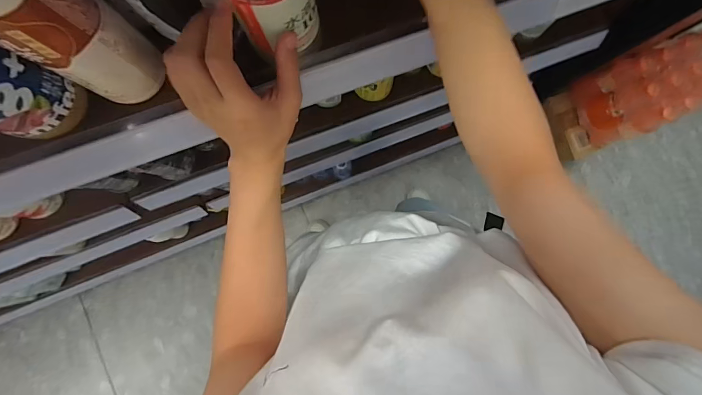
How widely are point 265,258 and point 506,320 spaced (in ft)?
0.771

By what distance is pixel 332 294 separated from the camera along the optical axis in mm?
333

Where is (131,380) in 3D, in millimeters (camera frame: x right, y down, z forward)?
(-832, 699, 1564)

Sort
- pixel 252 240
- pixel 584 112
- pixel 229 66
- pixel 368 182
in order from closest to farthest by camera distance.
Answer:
1. pixel 229 66
2. pixel 252 240
3. pixel 584 112
4. pixel 368 182

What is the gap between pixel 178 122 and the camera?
36.7 cm

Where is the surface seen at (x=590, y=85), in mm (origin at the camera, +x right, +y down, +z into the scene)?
(620, -288, 890)

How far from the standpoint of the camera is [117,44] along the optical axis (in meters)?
0.273

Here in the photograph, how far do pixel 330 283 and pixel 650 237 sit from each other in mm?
1794

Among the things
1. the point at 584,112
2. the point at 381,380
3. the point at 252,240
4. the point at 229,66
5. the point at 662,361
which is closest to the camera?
the point at 662,361

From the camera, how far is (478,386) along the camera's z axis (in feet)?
0.645

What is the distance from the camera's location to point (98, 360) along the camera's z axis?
61.33 inches

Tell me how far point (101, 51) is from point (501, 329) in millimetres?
311

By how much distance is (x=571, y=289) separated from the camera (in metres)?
0.234

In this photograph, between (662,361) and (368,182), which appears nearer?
(662,361)

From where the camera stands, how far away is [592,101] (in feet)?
2.971

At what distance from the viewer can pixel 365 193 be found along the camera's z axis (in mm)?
1436

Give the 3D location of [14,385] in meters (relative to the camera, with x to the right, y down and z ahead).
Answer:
(-1.241, 0.697, 1.563)

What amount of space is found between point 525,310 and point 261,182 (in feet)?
0.784

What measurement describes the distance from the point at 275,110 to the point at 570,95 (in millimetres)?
965

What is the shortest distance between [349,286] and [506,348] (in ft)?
0.540

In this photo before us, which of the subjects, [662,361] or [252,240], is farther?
[252,240]

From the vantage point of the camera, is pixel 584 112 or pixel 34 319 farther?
pixel 34 319

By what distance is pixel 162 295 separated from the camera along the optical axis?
5.012ft
